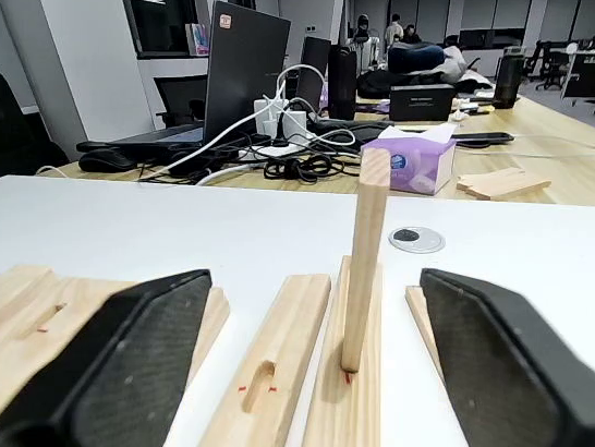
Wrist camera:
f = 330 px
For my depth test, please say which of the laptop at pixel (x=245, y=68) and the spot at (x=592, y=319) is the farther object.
The laptop at pixel (x=245, y=68), by depth.
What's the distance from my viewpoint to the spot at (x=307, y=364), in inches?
It's roughly 7.8 inches from the lens.
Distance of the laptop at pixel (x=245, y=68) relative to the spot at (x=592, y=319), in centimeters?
Approximately 71.4 centimeters.
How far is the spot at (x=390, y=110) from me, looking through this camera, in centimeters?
I'd estimate 109.2 centimeters.
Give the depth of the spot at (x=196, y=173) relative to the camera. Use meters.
It's 0.599 meters away.
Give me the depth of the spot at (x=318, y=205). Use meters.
It's 0.447 meters away.
